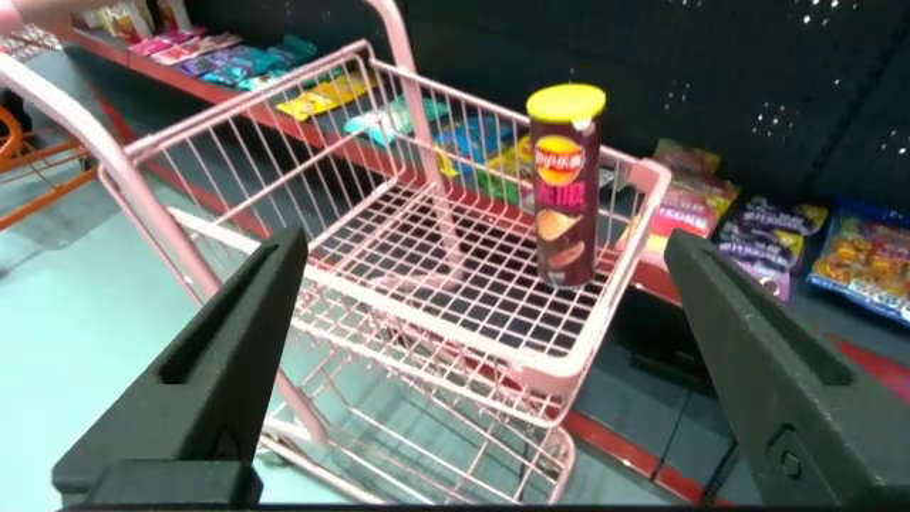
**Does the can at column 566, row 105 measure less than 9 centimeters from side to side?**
yes

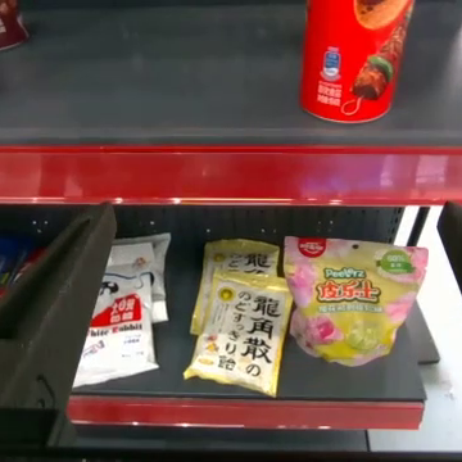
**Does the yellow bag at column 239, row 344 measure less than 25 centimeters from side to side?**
yes

